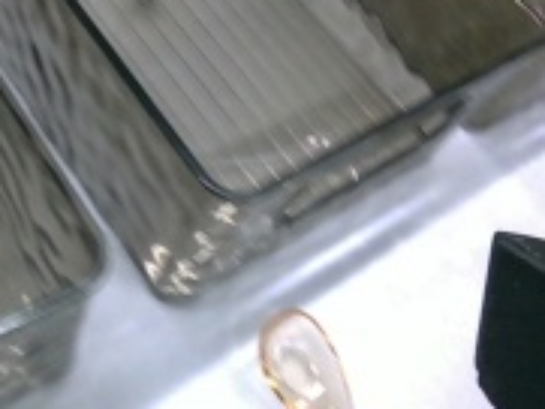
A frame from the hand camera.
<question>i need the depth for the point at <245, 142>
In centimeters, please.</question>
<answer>27.1 cm from the camera.</answer>
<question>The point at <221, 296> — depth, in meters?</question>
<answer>Maybe 0.234 m.</answer>
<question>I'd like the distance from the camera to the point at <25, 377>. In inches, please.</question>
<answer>6.9 in from the camera.</answer>
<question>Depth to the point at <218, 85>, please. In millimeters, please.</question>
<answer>282 mm.</answer>
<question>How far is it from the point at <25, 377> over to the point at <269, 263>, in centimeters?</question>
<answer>Roughly 10.3 cm.</answer>
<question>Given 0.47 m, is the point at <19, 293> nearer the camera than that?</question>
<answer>Yep</answer>
